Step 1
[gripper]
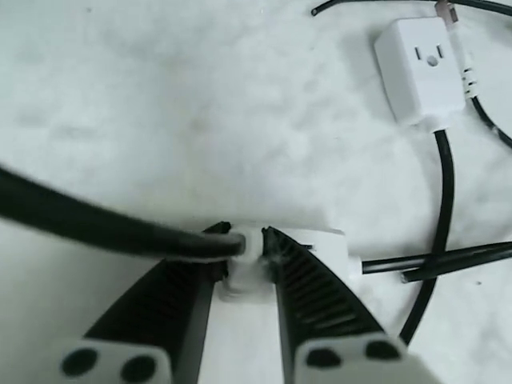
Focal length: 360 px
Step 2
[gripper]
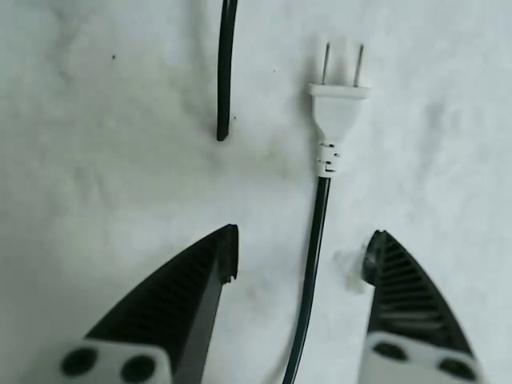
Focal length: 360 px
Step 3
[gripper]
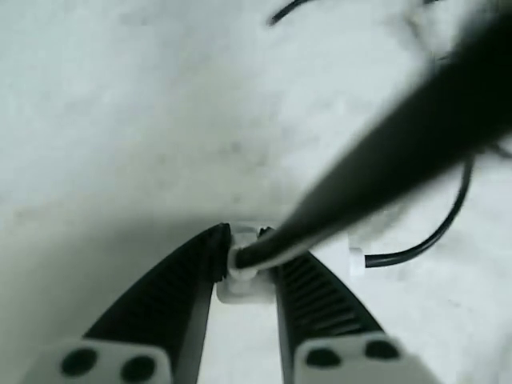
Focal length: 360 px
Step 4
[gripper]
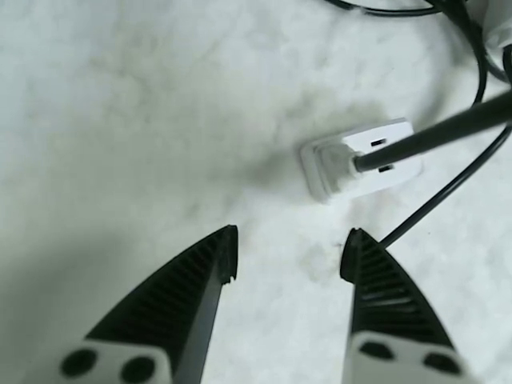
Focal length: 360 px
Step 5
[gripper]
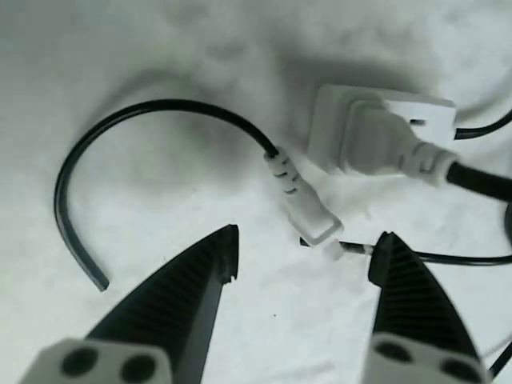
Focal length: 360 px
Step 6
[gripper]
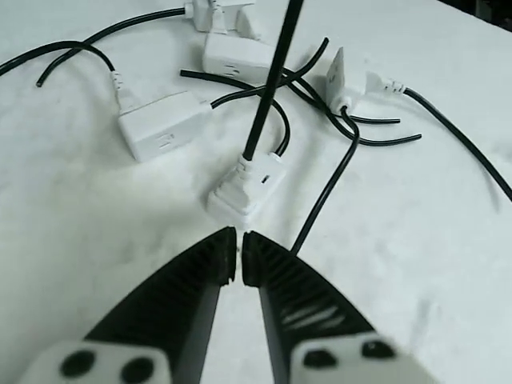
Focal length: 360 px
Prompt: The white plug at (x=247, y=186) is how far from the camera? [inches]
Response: roughly 8.2 inches

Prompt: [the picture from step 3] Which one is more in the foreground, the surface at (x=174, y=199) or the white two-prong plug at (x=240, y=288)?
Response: the white two-prong plug at (x=240, y=288)

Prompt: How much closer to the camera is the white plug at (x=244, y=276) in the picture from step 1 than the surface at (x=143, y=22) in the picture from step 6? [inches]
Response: 6.7 inches

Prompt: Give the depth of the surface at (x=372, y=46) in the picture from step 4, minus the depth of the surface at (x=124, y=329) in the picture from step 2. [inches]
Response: 4.0 inches

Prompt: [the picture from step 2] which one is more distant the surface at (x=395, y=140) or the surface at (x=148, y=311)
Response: the surface at (x=395, y=140)

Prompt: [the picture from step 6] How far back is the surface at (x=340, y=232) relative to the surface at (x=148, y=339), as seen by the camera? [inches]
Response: roughly 6.0 inches

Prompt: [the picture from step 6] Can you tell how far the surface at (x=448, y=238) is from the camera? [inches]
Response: roughly 9.7 inches

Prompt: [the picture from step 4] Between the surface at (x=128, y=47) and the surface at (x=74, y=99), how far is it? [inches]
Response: roughly 1.4 inches

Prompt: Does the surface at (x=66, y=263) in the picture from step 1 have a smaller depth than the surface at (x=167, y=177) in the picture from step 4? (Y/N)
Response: Y

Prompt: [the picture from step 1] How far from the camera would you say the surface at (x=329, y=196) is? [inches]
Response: roughly 6.4 inches

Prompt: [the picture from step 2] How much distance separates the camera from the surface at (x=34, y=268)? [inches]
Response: roughly 6.8 inches

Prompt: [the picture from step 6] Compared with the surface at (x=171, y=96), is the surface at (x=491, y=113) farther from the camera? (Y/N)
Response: Y

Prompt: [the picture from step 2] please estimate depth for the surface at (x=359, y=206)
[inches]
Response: roughly 6.4 inches

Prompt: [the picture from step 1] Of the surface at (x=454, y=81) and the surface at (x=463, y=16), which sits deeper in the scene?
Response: the surface at (x=463, y=16)

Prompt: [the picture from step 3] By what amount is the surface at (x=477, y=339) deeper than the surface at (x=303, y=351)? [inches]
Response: roughly 3.3 inches

